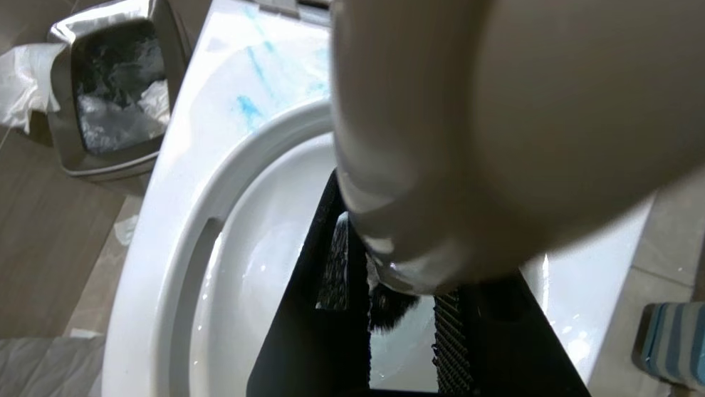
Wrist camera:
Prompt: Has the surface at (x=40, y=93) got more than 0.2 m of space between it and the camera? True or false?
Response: True.

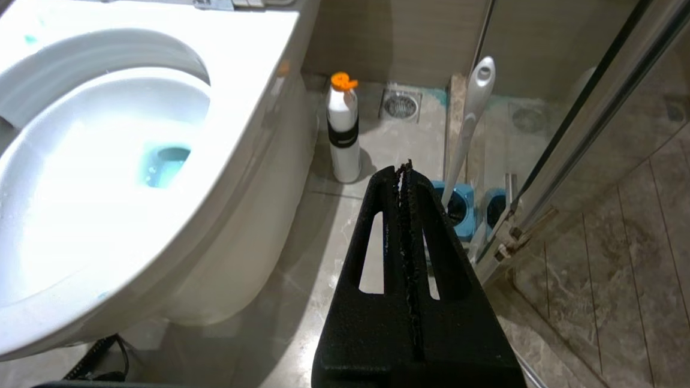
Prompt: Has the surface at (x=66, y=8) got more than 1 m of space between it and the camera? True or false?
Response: False.

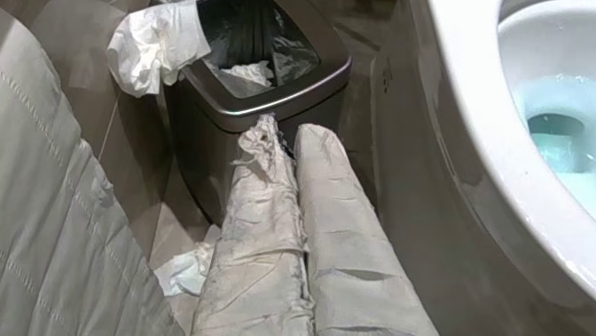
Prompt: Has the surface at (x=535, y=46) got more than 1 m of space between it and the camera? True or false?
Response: False.

